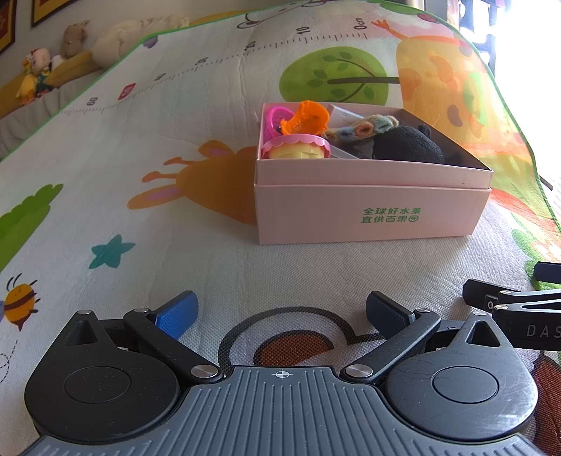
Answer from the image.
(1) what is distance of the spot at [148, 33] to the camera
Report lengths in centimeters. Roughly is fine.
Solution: Depth: 62 cm.
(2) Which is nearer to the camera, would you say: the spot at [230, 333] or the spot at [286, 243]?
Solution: That would be the spot at [230, 333].
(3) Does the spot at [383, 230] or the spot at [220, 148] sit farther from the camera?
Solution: The spot at [220, 148] sits farther back.
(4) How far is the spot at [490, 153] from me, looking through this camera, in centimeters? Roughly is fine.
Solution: 34 cm or so.
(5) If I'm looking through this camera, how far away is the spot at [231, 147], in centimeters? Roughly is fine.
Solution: Its depth is about 37 cm.
